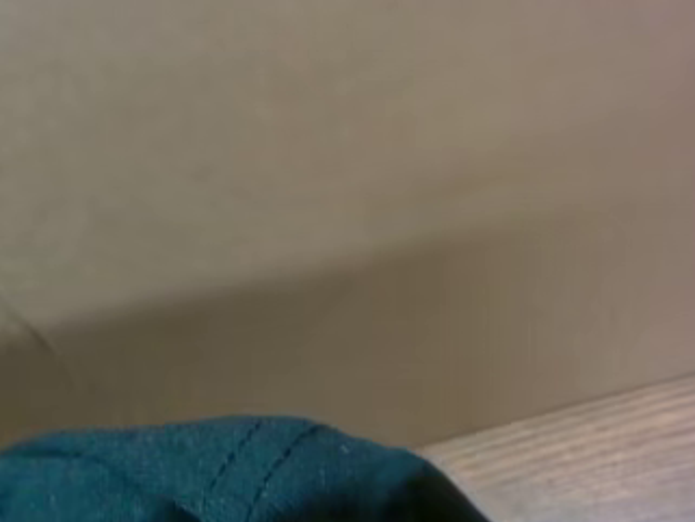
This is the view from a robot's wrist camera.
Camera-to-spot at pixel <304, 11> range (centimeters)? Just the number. 33.8
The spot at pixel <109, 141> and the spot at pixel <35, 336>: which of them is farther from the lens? spot at pixel <35, 336>
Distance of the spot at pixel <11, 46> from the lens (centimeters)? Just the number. 31.7
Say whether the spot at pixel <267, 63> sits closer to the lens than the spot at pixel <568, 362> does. yes
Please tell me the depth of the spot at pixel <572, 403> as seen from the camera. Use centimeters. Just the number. 62.2
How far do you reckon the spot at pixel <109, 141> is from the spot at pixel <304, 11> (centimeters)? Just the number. 12.3
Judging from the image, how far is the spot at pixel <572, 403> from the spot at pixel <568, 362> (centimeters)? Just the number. 5.8
